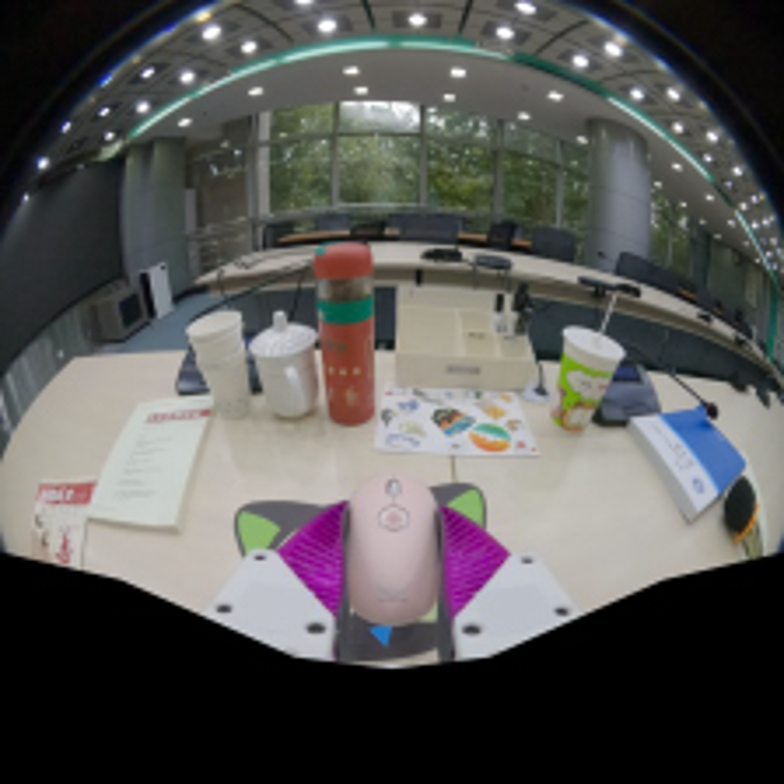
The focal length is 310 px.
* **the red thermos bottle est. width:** 2.3 in
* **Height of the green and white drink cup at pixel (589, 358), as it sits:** 5.2 in
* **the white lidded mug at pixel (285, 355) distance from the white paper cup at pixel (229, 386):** 4.3 in
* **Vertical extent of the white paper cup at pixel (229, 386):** 3.4 in
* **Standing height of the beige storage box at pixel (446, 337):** 4.4 in
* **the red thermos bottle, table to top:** 8.5 in
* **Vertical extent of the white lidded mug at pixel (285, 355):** 4.7 in
